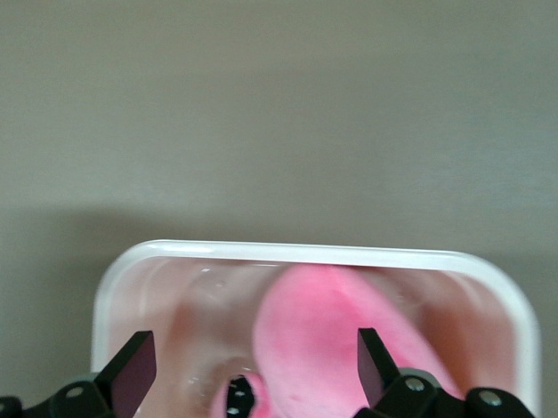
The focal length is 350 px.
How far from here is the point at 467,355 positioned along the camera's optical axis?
0.299 meters

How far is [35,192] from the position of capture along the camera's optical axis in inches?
18.02

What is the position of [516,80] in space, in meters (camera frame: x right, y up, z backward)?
(0.258, 0.140, -0.370)

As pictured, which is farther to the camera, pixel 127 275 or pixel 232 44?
pixel 232 44

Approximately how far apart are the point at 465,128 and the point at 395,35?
133 millimetres

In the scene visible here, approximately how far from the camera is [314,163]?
399 millimetres

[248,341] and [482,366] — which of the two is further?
[248,341]

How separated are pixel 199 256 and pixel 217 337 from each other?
0.171m

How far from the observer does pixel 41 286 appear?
17.69 inches

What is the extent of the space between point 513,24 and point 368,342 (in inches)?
16.28

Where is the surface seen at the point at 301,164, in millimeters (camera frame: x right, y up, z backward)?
(26, 52, -401)

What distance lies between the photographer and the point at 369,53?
1.296 ft

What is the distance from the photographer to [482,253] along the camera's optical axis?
368 mm

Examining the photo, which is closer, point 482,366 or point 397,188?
point 482,366

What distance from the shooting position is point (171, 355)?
387 mm

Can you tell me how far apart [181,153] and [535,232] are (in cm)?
40.8

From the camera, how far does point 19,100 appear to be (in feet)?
1.537
